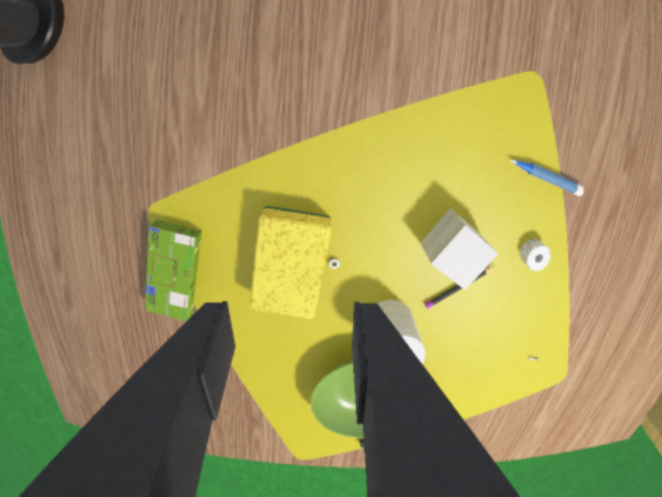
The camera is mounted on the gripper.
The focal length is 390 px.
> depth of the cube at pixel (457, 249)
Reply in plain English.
Looks like 35.4 cm.
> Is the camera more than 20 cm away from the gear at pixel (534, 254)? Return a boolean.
true
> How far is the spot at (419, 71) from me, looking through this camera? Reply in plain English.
33.2 cm, roughly.
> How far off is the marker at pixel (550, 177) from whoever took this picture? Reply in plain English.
About 36.3 cm.
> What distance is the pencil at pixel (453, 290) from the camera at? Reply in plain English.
That's 42.1 cm.
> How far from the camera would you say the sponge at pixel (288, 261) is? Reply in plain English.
The camera is 37.4 cm from the sponge at pixel (288, 261).
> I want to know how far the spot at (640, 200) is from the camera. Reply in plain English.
The camera is 38.6 cm from the spot at (640, 200).
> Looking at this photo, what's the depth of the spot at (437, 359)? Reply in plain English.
That's 47.1 cm.
